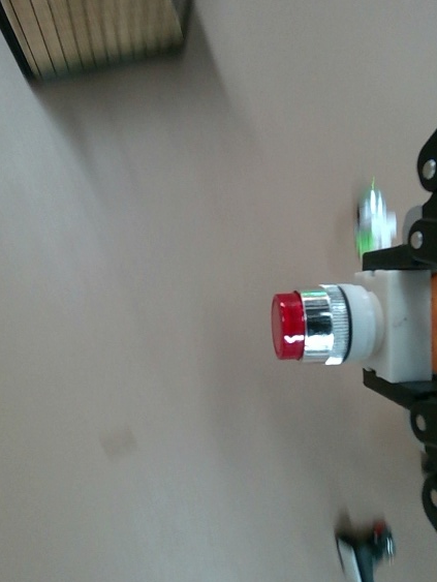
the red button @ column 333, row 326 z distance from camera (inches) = 5.3
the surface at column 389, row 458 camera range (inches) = 17.5
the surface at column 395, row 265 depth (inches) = 5.1
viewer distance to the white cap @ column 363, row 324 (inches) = 5.3
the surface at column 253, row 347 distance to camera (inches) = 16.4
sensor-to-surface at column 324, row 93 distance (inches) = 17.7
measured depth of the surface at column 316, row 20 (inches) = 17.7
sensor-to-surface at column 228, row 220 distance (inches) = 16.4
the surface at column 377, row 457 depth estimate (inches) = 17.4
